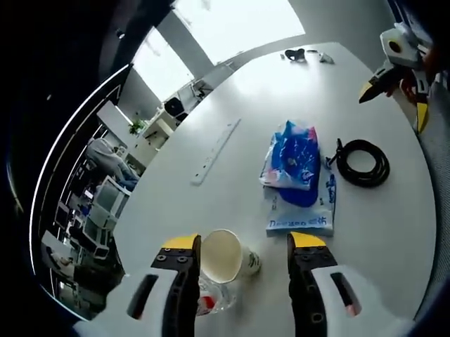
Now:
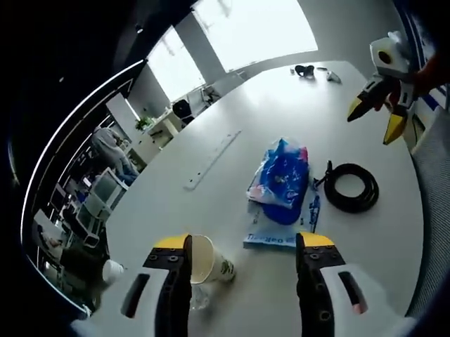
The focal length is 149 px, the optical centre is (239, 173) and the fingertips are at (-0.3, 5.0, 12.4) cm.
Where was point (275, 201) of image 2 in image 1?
[292, 184]
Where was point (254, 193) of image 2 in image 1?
[269, 178]
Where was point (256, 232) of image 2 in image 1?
[277, 217]
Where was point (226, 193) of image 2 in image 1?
[238, 182]
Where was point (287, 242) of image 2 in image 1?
[311, 224]
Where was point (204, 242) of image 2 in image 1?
[226, 236]
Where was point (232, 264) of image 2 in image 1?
[257, 255]
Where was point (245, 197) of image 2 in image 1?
[259, 184]
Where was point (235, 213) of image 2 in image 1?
[251, 202]
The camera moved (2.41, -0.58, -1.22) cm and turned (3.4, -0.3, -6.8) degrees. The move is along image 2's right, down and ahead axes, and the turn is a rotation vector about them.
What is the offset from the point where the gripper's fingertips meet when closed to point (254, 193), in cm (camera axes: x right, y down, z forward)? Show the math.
Same point in image 1: (269, 178)
Lens distortion: small
Without the rotation = (269, 178) rotated by (-3.4, 0.3, 6.8) degrees = (269, 190)
Shift in x = 269 - 254 = 15 px
Pixels from centre = 269 - 239 = 30 px
Depth = (focal length × move right - pixels from centre × move ahead) / shift = (149 × 2.41 - 30 × (-1.22)) / 15 = (359.09 - (-36.6)) / 15 = 395.69 / 15 = 26.4 cm
Right of the camera ≈ 2.8 cm
Down from the camera ≈ 3.7 cm
Offset = (right, down, depth) - fingertips = (2.8, 3.7, 26.4) - (-0.3, 5.0, 12.4) = (3.1, -1.3, 14.0) cm
Would closing now pinch that exact spot? no
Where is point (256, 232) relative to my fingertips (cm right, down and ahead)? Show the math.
Same point in image 1: (277, 217)
Lens distortion: too large to triangulate
Estimated depth ≈ 23.8 cm
Right of the camera ≈ 2.9 cm
Down from the camera ≈ 10.0 cm
Offset = (right, down, depth) - fingertips = (2.9, 10.0, 23.8) - (-0.3, 5.0, 12.4) = (3.2, 5.0, 11.4) cm
Would closing now pinch that exact spot? no
